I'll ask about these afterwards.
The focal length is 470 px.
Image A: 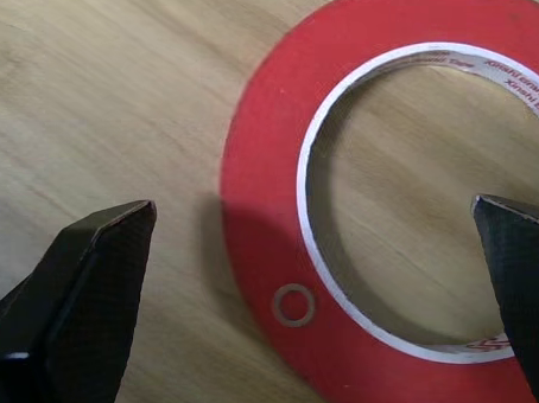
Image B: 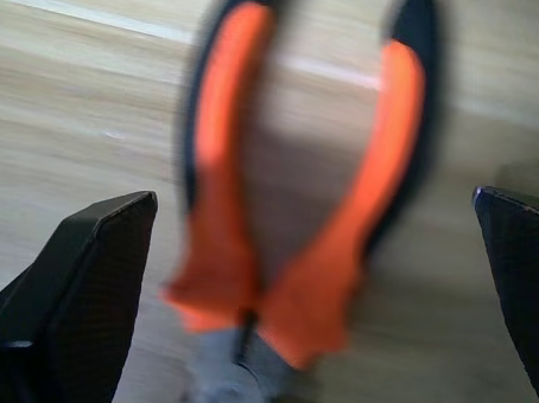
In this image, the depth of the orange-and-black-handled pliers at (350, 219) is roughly 10.2 cm.
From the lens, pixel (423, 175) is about 11.5 cm away.
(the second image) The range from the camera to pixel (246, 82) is 11.9 cm.
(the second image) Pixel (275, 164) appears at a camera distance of 11.8 cm.
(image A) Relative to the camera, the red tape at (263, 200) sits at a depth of 11.5 cm.
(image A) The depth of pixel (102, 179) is 12.2 cm.
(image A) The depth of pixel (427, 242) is 12.8 cm.
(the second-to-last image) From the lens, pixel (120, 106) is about 12.5 cm away.
